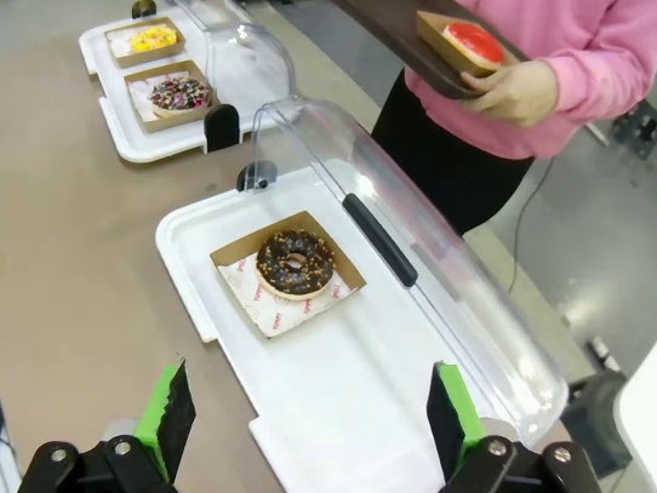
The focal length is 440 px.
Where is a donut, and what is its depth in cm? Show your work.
Position in the image: (296, 264)
Endpoints: (257, 264), (333, 264)
Span in the image = 333 - 257 = 76 px
Real span ≈ 9.1 cm
Distance = focal length * real span / span in the image = 440 * 9.1 / 76 = 52.7 cm
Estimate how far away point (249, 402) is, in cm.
45.1
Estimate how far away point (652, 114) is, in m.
2.413
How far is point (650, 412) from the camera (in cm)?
50.8
